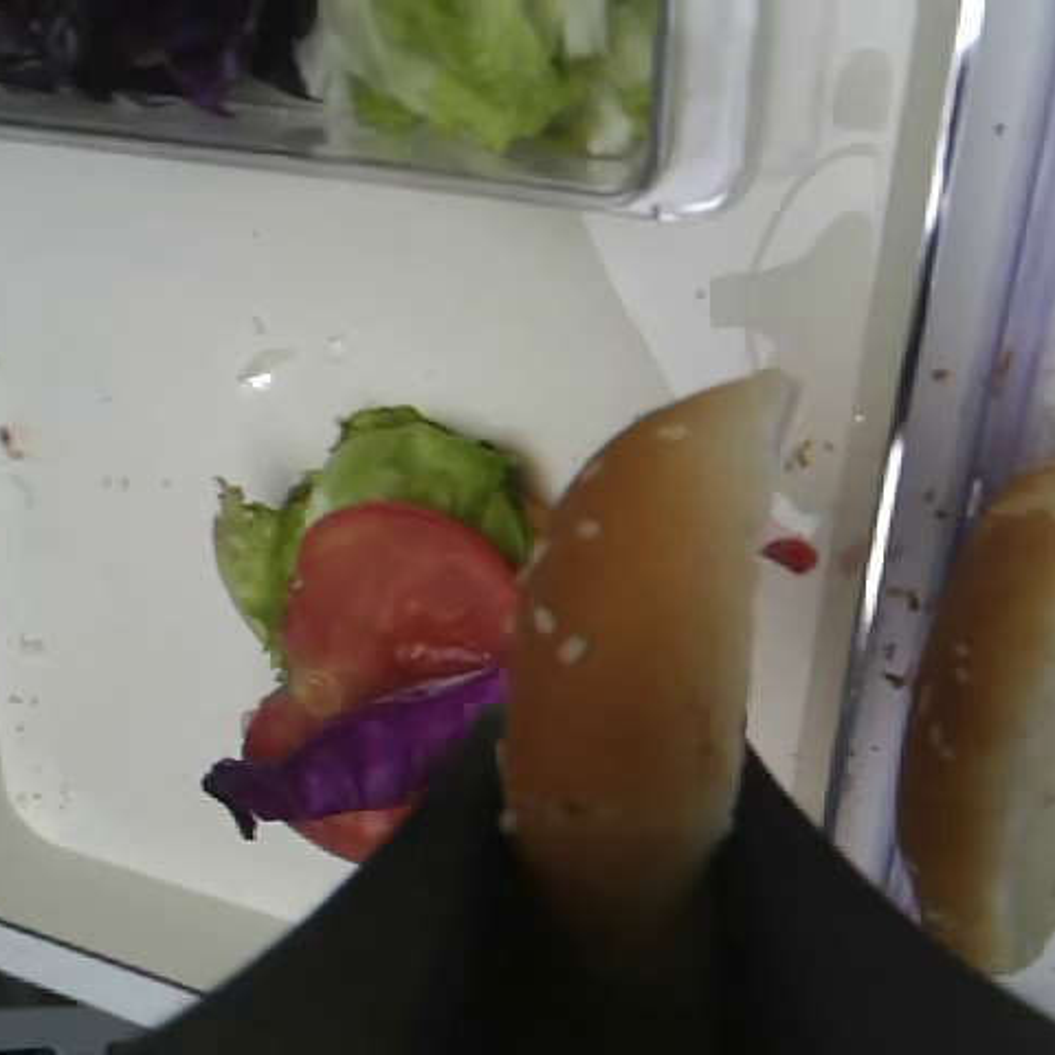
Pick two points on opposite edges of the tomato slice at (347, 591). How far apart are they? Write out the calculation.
Actual size: about 3.9 cm
Opposite edges: (317, 521), (391, 692)
Size in pixels = sqrt((391 - 317)^2 + (692 - 521)^2) = 186 px
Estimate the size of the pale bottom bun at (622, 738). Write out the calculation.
Actual size: about 4.7 cm
Opposite edges: (594, 945), (669, 407)
Size in pixels = sqrt((669 - 594)^2 + (945 - 407)^2) = 543 px
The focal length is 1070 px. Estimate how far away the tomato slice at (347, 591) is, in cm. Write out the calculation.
Distance = focal length * actual size / size in pixels = 1070 * 3.9 / 186 = 22.4 cm
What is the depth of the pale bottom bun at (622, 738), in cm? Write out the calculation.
Distance = focal length * actual size / size in pixels = 1070 * 4.7 / 543 = 9.3 cm
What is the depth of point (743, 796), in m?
0.094
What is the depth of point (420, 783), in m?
0.223
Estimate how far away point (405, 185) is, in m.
0.224
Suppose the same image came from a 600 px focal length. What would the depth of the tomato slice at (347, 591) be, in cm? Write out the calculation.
Distance = focal length * actual size / size in pixels = 600 * 3.9 / 186 = 12.6 cm
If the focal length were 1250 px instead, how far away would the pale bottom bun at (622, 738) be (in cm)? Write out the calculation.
Distance = focal length * actual size / size in pixels = 1250 * 4.7 / 543 = 10.8 cm
